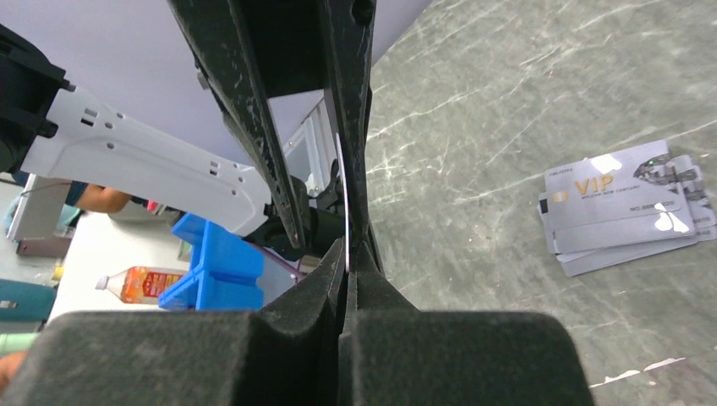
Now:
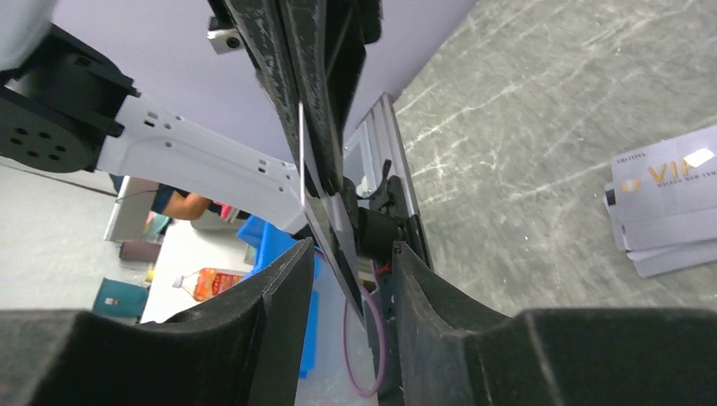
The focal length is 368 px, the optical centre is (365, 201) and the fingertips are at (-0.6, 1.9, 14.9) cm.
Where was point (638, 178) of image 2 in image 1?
[567, 190]
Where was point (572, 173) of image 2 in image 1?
[511, 182]
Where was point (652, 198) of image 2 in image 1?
[577, 208]
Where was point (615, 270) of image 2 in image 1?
[546, 270]
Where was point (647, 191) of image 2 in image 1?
[573, 202]
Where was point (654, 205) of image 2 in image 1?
[578, 215]
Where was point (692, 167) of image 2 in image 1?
[608, 183]
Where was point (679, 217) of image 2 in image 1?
[598, 226]
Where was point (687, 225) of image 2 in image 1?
[604, 233]
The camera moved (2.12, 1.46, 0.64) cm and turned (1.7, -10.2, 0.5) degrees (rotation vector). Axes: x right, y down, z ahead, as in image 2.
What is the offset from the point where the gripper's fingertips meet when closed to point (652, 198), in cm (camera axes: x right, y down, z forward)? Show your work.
In image 1: (577, 208)
Lens distortion: small
Corrected for the turn = (577, 208) rotated by (-1.7, 10.2, -0.5) degrees = (676, 218)
Disparity in x = 676 - 652 = 24 px
Pixels from centre = 676 - 365 = 311 px
Depth = (focal length * move right - pixels from centre * move ahead) / disparity = (368 * 2.12 - 311 * 0.64) / 24 = (780.16 - 199.04) / 24 = 581.12 / 24 = 24.2 cm
Right of the camera ≈ 19.1 cm
Down from the camera ≈ -0.2 cm
Offset = (right, down, depth) - fingertips = (19.1, -0.2, 24.2) - (-0.6, 1.9, 14.9) = (19.7, -2.1, 9.3) cm
Would the fingertips close on that exact spot? no
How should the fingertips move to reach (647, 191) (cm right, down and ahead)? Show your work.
In image 1: (573, 202)
Lens distortion: small
Corrected for the turn = (573, 202) rotated by (-1.7, 10.2, -0.5) degrees = (670, 211)
Disparity in x = 670 - 647 = 23 px
Pixels from centre = 670 - 365 = 305 px
Depth = (focal length * move right - pixels from centre * move ahead) / disparity = (368 * 2.12 - 305 * 0.64) / 23 = (780.16 - 195.2) / 23 = 584.96 / 23 = 25.4 cm
Right of the camera ≈ 19.7 cm
Down from the camera ≈ -0.7 cm
Offset = (right, down, depth) - fingertips = (19.7, -0.7, 25.4) - (-0.6, 1.9, 14.9) = (20.3, -2.6, 10.5) cm
Would the fingertips close on that exact spot? no
